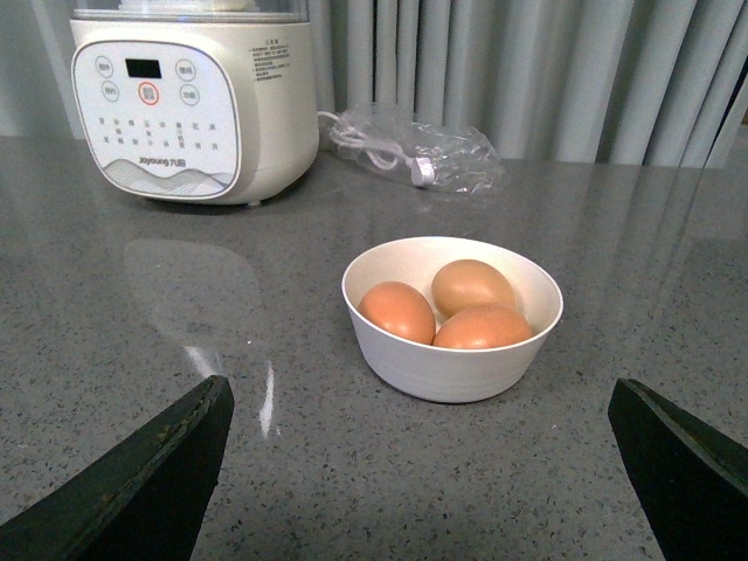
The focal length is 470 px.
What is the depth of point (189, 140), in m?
0.40
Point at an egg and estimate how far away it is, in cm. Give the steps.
Location: (390, 304)
Edge pixels: (366, 292), (435, 326)
Size in the image = √((435 − 366)² + (326 − 292)²) = 77 px
True size ≈ 4.3 cm
Distance = focal length × true size ÷ size in the image = 470 × 4.3 ÷ 77 = 26.2 cm
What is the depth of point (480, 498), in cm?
19.5
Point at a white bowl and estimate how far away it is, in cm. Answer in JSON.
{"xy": [440, 374], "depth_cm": 21.9}
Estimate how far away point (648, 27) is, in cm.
56.7
